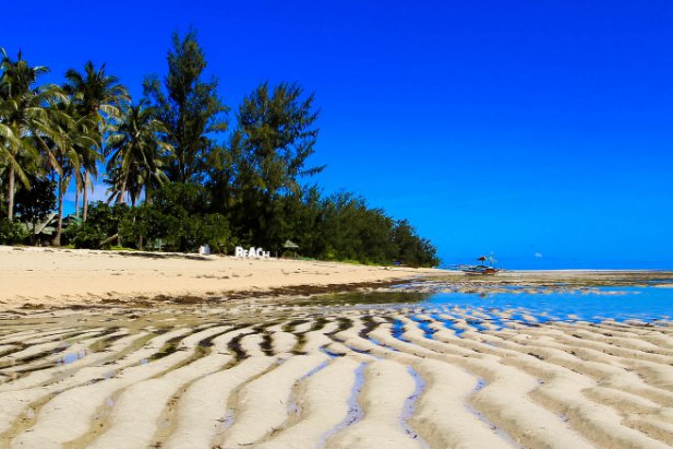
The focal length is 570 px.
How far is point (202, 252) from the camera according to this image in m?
32.3

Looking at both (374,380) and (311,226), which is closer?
(374,380)

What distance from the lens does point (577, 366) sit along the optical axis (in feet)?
16.2

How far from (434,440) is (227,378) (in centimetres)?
187

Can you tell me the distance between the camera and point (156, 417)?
10.5 ft

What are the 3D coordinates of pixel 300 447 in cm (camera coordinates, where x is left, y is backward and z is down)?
(19, -278, 113)

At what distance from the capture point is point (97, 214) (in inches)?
1215

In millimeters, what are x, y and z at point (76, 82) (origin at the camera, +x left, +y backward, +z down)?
(15934, -34455, -8527)

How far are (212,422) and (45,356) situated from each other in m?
2.55

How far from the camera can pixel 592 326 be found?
26.3 feet

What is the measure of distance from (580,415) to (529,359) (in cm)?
182

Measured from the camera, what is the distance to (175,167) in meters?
37.4

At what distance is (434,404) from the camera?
363 cm

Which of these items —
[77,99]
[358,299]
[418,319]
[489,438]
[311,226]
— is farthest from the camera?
[311,226]

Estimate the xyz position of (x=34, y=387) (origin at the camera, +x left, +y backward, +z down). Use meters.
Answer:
(2.08, -3.66, 1.12)

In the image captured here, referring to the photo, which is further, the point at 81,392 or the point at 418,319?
the point at 418,319

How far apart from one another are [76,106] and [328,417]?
35108mm

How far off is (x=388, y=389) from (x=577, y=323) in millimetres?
5306

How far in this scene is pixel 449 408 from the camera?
3.58 meters

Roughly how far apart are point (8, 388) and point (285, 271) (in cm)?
2040

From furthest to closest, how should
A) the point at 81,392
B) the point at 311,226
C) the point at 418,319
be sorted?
the point at 311,226
the point at 418,319
the point at 81,392

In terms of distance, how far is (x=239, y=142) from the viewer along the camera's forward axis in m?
37.0

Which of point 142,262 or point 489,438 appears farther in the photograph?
point 142,262
